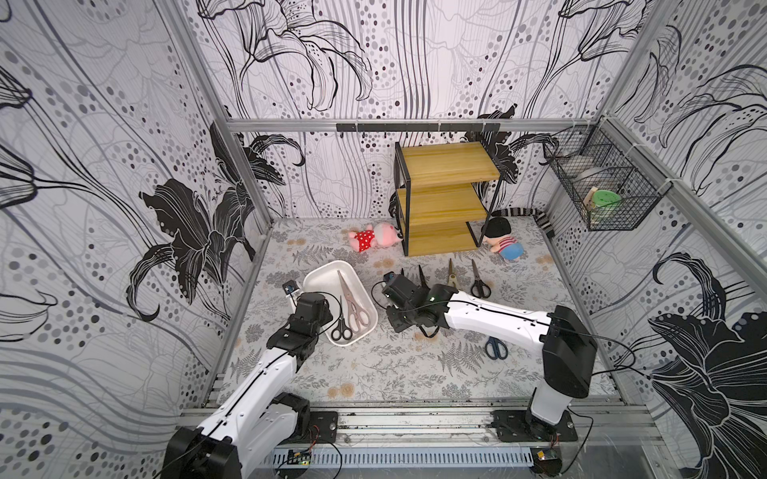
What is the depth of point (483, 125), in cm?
92.5
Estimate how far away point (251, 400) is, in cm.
47.4
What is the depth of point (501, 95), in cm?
89.2
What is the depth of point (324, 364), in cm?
86.2
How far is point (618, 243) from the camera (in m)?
0.89
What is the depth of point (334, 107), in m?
0.91
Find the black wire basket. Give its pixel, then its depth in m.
(616, 184), 0.901 m
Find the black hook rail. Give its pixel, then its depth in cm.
(340, 127), 92.0 cm
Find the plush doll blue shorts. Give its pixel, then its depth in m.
(497, 230), 1.088 m
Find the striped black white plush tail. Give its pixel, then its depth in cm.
(543, 219), 122.8 cm
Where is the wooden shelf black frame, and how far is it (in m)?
(446, 194), 1.093 m
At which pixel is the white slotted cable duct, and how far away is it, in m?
(349, 456), 0.719 m
